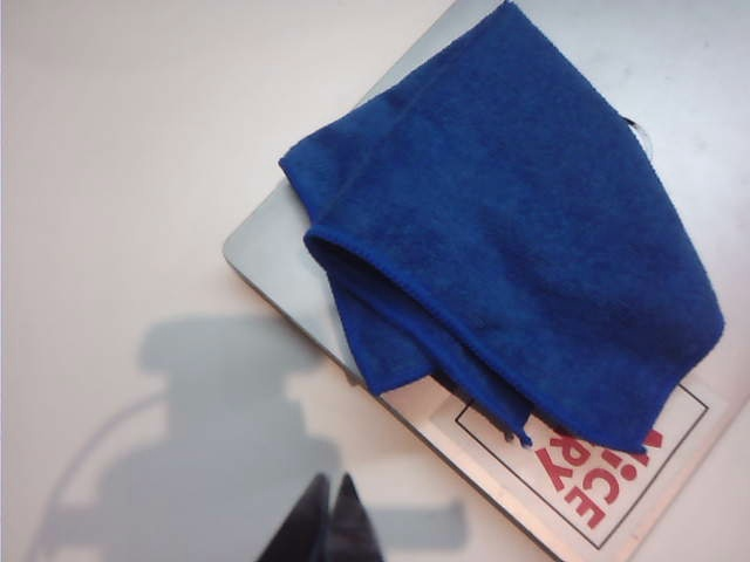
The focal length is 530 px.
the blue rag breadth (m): 0.145
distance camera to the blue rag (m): 0.213
